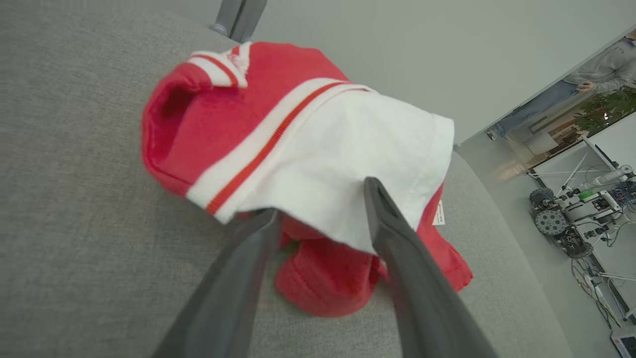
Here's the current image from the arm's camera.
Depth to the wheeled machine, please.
2194 mm
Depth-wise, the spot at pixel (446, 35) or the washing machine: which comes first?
There isn't a washing machine in this view.
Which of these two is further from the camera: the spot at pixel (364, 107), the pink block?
I don't see the pink block anywhere in the frame.
